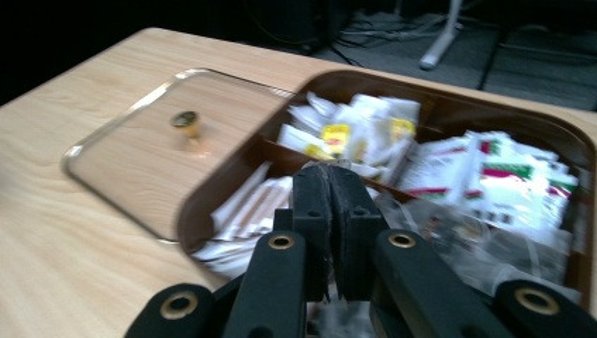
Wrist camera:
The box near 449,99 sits 0.295 metres from the camera.
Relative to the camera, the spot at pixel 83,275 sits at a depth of 0.275 metres.
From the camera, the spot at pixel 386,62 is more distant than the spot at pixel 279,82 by 1.114 metres.
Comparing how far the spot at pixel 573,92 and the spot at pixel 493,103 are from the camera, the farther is the spot at pixel 573,92.
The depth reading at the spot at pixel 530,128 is 0.265 metres.
